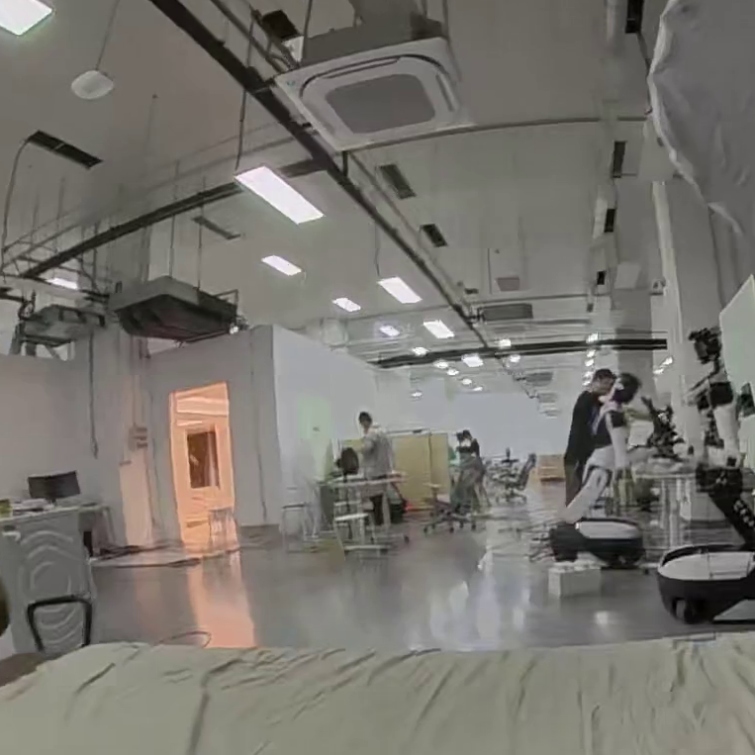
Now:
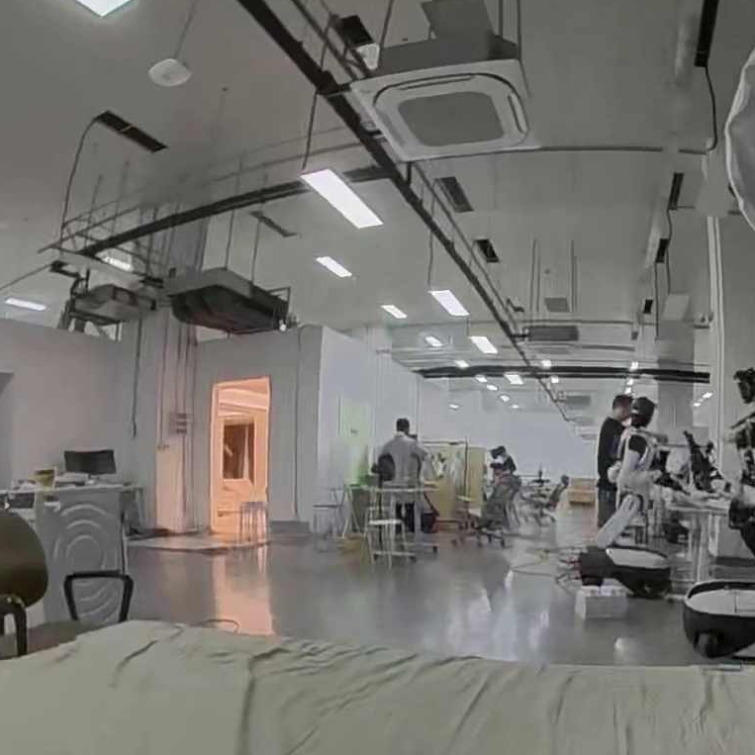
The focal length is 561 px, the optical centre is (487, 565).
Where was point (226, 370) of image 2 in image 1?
[181, 380]
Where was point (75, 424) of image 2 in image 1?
[36, 449]
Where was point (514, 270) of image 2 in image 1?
[462, 252]
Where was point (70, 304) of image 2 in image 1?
[19, 328]
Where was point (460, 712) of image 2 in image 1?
[417, 711]
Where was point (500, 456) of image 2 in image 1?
[465, 440]
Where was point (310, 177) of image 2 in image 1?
[245, 177]
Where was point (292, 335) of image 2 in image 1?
[244, 338]
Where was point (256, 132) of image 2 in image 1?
[189, 137]
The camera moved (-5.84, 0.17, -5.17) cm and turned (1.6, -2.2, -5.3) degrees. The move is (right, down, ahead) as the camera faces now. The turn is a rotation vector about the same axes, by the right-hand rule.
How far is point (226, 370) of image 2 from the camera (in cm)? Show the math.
In image 1: (181, 380)
Lens distortion: too large to triangulate
Depth by eye ≈ 745.7 cm
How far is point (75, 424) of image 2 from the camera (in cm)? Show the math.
In image 1: (36, 449)
Lens distortion: too large to triangulate
Depth by eye ≈ 636.9 cm
